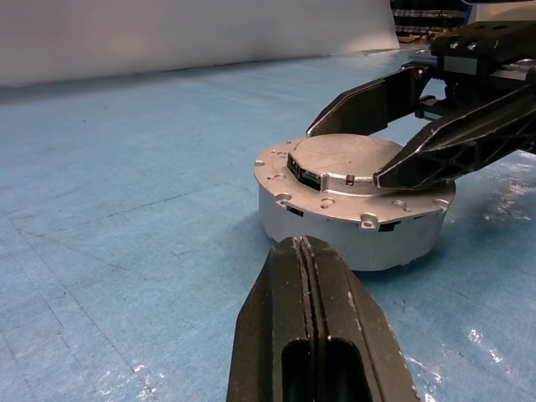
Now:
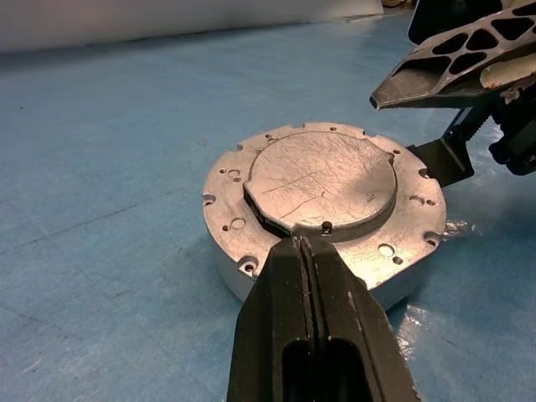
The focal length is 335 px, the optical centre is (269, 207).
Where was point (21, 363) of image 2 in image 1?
[114, 293]
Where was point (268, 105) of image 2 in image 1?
[296, 122]
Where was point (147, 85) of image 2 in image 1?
[188, 105]
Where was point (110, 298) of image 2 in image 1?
[177, 255]
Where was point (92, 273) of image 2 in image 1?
[160, 238]
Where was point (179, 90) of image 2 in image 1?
[216, 109]
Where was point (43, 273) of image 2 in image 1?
[121, 237]
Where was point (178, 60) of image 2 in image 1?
[213, 86]
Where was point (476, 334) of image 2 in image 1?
[483, 290]
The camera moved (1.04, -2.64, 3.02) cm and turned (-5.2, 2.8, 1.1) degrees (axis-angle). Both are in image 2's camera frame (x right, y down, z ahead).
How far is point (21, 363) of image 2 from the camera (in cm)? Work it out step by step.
Match in image 1: (114, 293)
Lens distortion: small
Without the rotation = (114, 293) rotated by (5.2, -2.8, -1.1) degrees = (98, 266)
Disparity in y = 266 - 363 = -97 px
Pixels from centre = 266 - 207 = 59 px
Depth = (focal length × move down - pixels from centre × move ahead) / disparity = (335 × (-2.64) - 59 × 3.02) / (-97) = (-884.4 - 178.18) / (-97) = -1062.58 / (-97) = 11.0 cm
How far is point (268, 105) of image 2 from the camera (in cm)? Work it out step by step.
Match in image 1: (296, 122)
Lens distortion: small
Without the rotation = (296, 122) rotated by (5.2, -2.8, -1.1) degrees = (278, 89)
Disparity in y = 89 - 105 = -16 px
Pixels from centre = 89 - 207 = -118 px
Depth = (focal length × move down - pixels from centre × move ahead) / disparity = (335 × (-2.64) - (-118) × 3.02) / (-16) = (-884.4 - (-356.36)) / (-16) = -528.04 / (-16) = 33.0 cm
